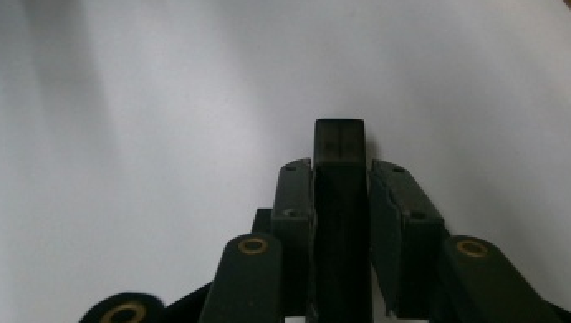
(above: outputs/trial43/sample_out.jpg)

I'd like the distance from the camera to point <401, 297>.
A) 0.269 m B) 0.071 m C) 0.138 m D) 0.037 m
B) 0.071 m
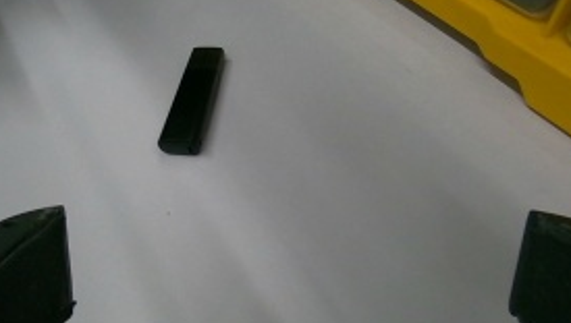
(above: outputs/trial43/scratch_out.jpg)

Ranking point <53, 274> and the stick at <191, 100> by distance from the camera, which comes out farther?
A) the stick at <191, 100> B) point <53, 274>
A) the stick at <191, 100>
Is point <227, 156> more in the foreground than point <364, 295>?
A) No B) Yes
A) No
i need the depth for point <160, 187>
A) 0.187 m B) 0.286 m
A) 0.187 m
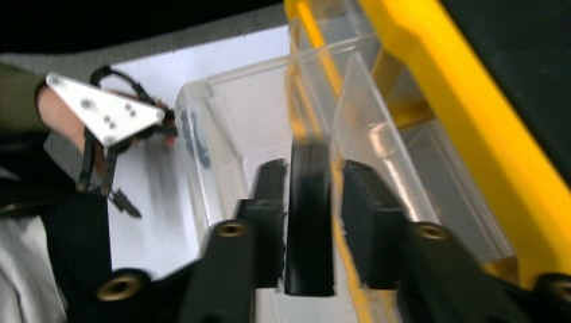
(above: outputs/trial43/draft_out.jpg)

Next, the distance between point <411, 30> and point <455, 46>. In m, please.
0.017 m.
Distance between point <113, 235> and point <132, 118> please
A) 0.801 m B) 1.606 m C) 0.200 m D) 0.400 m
C) 0.200 m
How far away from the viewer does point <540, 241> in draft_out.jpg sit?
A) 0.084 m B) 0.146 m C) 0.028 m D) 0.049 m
A) 0.084 m
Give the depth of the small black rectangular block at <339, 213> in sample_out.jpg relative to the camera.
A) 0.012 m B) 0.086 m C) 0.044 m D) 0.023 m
B) 0.086 m
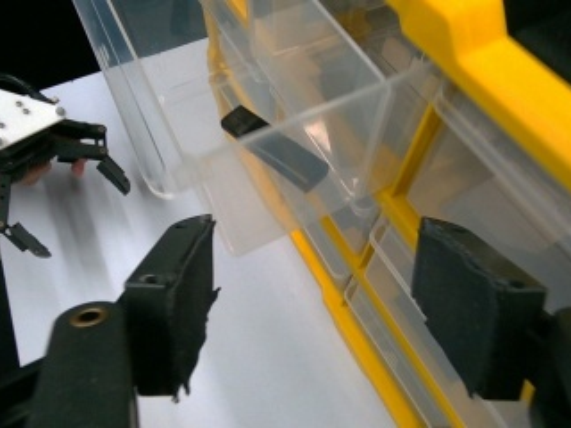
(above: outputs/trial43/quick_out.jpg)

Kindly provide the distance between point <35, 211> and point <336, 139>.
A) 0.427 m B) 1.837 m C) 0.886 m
A) 0.427 m
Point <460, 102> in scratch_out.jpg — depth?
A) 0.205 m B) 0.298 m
A) 0.205 m
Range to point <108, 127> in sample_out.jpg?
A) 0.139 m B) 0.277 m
A) 0.139 m
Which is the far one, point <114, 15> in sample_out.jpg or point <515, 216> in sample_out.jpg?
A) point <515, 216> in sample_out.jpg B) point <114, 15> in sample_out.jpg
B) point <114, 15> in sample_out.jpg
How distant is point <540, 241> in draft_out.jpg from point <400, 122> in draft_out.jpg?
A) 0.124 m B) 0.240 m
A) 0.124 m
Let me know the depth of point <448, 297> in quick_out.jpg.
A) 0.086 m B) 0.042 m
A) 0.086 m
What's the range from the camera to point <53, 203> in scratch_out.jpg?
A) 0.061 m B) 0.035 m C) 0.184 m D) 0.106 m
C) 0.184 m
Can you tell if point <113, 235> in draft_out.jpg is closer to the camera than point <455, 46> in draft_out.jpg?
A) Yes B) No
B) No
